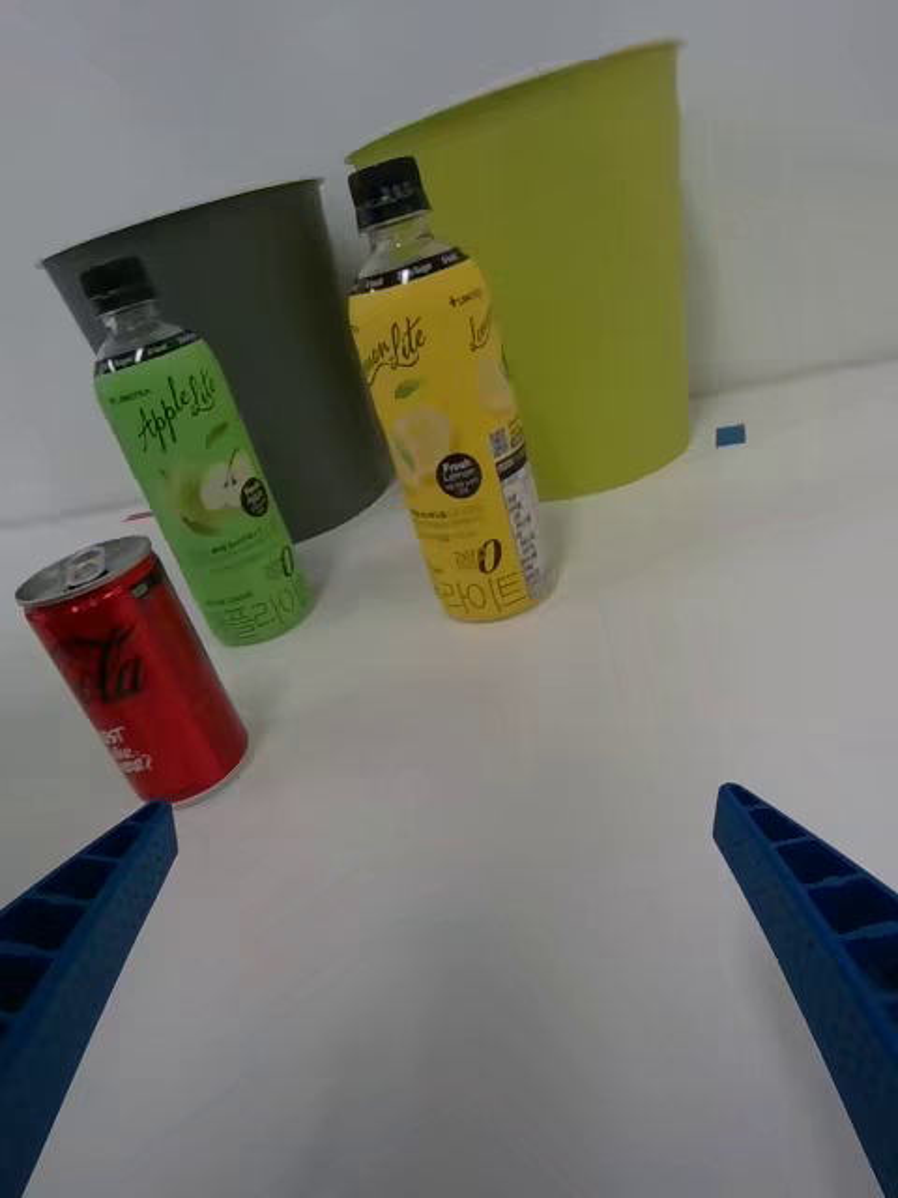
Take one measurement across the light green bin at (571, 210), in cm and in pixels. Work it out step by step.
True size: about 23.3 cm
Edges: (507, 86), (654, 469)
Size in pixels = sqrt((654 - 507)^2 + (469 - 86)^2) = 410 px
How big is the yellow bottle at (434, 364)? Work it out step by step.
True size: about 20.4 cm
Edges: (380, 165), (503, 616)
Size in pixels = sqrt((503 - 380)^2 + (616 - 165)^2) = 467 px
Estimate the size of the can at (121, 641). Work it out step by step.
True size: about 11.0 cm
Edges: (74, 554), (203, 790)
Size in pixels = sqrt((203 - 74)^2 + (790 - 554)^2) = 269 px
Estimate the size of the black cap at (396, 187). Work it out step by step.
True size: about 2.8 cm
Edges: (354, 201), (420, 180)
Size in pixels = sqrt((420 - 354)^2 + (201 - 180)^2) = 69 px
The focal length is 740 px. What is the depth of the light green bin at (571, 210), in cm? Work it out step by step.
Distance = focal length * true size / size in pixels = 740 * 23.3 / 410 = 42.1 cm
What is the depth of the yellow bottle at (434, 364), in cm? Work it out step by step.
Distance = focal length * true size / size in pixels = 740 * 20.4 / 467 = 32.3 cm
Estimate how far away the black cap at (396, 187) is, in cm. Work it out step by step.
Distance = focal length * true size / size in pixels = 740 * 2.8 / 69 = 30.0 cm
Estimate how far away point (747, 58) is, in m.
0.480
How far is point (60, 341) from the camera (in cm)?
69.9
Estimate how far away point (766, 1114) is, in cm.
15.8
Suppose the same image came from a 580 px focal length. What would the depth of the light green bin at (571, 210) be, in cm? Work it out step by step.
Distance = focal length * true size / size in pixels = 580 * 23.3 / 410 = 33.0 cm
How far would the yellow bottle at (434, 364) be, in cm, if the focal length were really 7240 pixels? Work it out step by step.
Distance = focal length * true size / size in pixels = 7240 * 20.4 / 467 = 316.3 cm
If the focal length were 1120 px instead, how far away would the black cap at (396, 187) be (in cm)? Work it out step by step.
Distance = focal length * true size / size in pixels = 1120 * 2.8 / 69 = 45.4 cm
